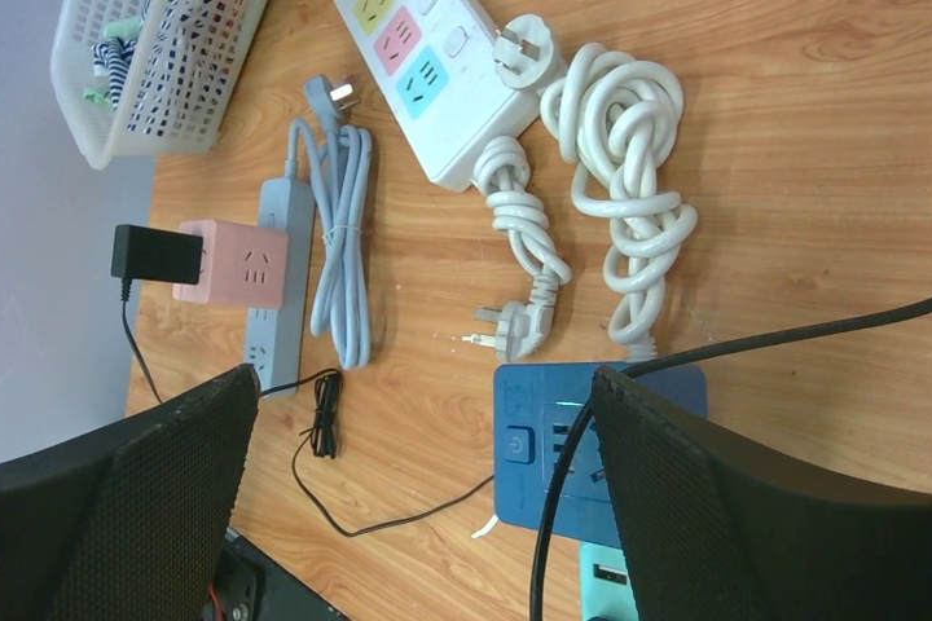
### If the pink socket block at <242, 268> were pushed straight toward the plug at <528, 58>, which way would it move from the camera's view, right or left?
right

### Is it wrong to say the pink socket block at <242, 268> isn't to the right of the plug?
no

### A time-of-flight sensor at the camera times light round trips. Which gives the longer round trip: the plug or the pink socket block at <242, 268>?
the pink socket block

### A caption banner slides in from one edge of the photo. From which edge, top or bottom, must it come to cover the pink socket block at <242, 268> before the plug?
bottom

### Does the plug fail to be farther from the lens than the pink socket block at <242, 268>?
yes

